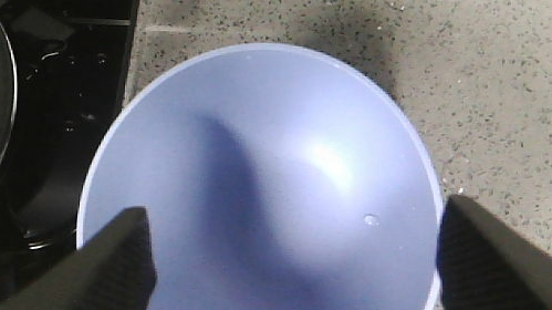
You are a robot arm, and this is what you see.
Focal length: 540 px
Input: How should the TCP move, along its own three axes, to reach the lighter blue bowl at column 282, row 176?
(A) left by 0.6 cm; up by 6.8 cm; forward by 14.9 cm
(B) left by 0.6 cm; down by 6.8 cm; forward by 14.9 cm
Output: (B) left by 0.6 cm; down by 6.8 cm; forward by 14.9 cm
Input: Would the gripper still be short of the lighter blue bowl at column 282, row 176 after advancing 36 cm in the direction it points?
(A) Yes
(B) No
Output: (B) No
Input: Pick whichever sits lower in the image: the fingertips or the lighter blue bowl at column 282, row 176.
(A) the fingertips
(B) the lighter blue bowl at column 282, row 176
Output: (A) the fingertips
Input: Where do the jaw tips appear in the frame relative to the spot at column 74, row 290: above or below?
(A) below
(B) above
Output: (B) above
